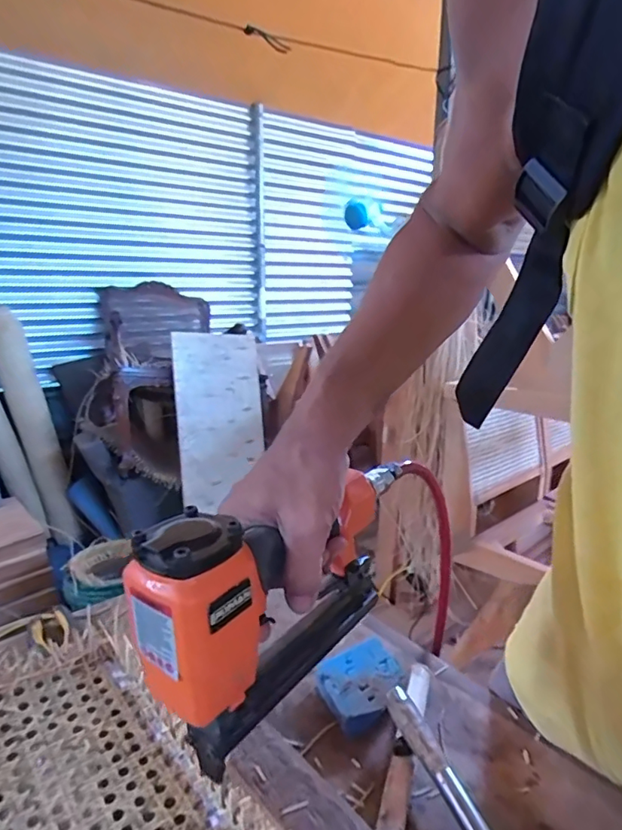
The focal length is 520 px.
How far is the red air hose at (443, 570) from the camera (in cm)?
58.7
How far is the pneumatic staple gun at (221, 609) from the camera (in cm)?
38.0
